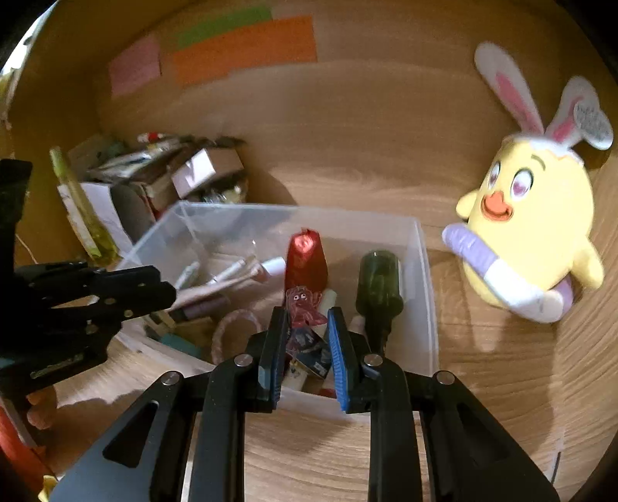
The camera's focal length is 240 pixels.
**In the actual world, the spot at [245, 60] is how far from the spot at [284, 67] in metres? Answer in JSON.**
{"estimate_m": 0.054}

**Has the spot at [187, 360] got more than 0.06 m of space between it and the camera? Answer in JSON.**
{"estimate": true}

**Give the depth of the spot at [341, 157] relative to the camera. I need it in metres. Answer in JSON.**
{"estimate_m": 0.280}

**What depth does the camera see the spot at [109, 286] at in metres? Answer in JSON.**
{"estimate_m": 0.124}

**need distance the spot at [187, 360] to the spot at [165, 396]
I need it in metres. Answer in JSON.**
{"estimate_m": 0.067}

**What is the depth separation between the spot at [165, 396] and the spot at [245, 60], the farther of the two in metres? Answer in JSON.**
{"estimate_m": 0.161}

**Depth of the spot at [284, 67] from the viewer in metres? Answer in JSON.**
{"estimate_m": 0.216}

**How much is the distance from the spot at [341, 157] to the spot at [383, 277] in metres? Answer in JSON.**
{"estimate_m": 0.167}

